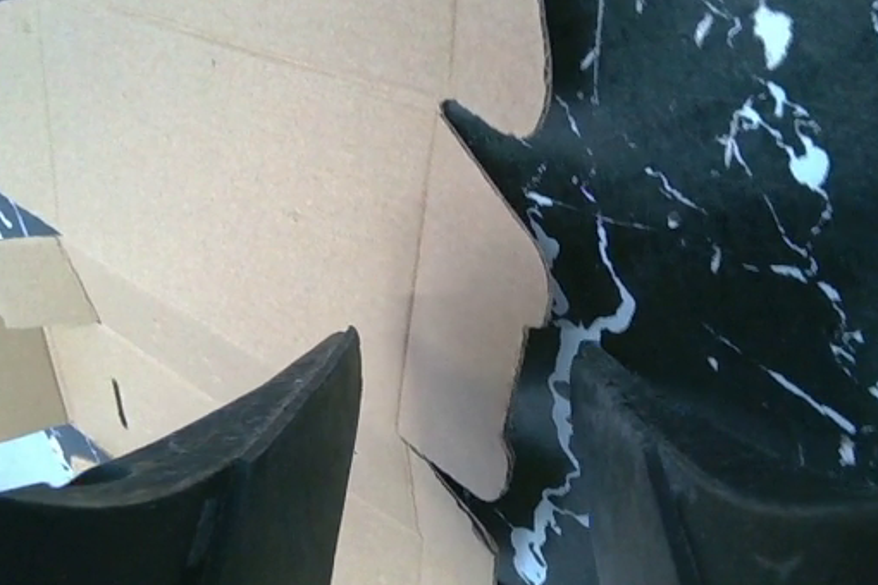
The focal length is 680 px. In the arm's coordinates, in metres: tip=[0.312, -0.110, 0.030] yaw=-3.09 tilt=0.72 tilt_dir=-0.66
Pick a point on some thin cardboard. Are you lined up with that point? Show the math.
Thin cardboard: pixel (217, 80)
Going straight down, the gripper lands at: (495, 330)
Offset right in the picture: about -0.091 m
Offset up in the picture: about 0.050 m
Picture right, in the arm's axes = (cos(yaw), sin(yaw)) = (cos(-3.09), sin(-3.09)) = (-0.999, -0.052)
Picture up, in the arm's axes = (-sin(yaw), cos(yaw)) = (0.052, -0.999)
Move = offset right * picture right + offset up * picture up = -0.091 * (-0.999, -0.052) + 0.050 * (0.052, -0.999) = (0.094, -0.045) m
Goal = tip + move = (0.312, -0.110) + (0.094, -0.045) = (0.406, -0.155) m
Distance to move = sqrt(0.094^2 + (-0.045)^2) = 0.104 m
Lined up (within 0.02 m)? 0.104 >= 0.02, so no
